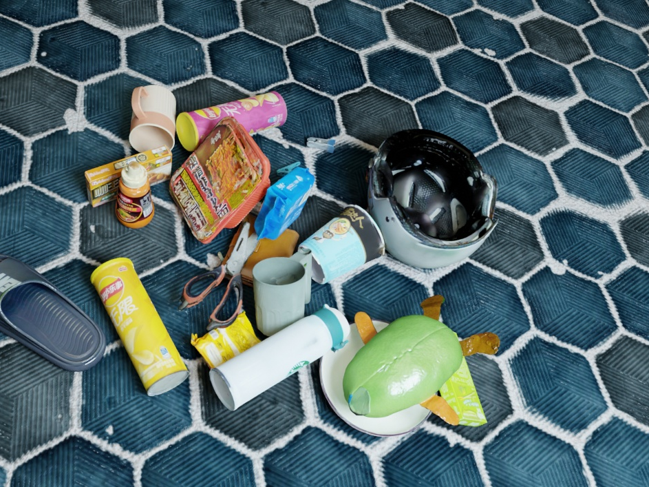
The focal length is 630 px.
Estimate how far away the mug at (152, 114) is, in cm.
116.7
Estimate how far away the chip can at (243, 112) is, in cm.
119.9
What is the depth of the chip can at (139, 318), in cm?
97.3
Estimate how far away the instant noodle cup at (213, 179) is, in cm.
109.1
